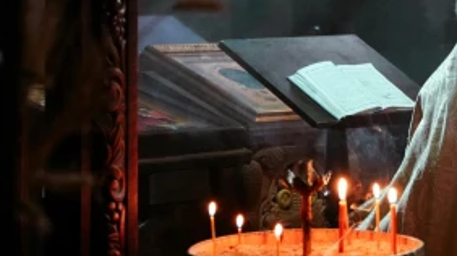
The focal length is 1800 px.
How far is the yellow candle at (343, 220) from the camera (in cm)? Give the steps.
Edges: (342, 177), (343, 252)
True span ≈ 17.4 cm
Apparent span = √((343 − 342)² + (252 − 177)²) = 75 px
Distance = focal length × true span ÷ apparent span = 1800 × 17.4 ÷ 75 = 417.6 cm
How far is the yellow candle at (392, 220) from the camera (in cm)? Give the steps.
Edges: (392, 186), (392, 253)
True span ≈ 15.4 cm
Apparent span = 253 − 186 = 67 px
Distance = focal length × true span ÷ apparent span = 1800 × 15.4 ÷ 67 = 413.7 cm
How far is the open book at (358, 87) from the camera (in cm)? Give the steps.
Edges: (288, 77), (414, 107)
True span ≈ 37.1 cm
Apparent span = √((414 − 288)² + (107 − 77)²) = 130 px
Distance = focal length × true span ÷ apparent span = 1800 × 37.1 ÷ 130 = 513.7 cm
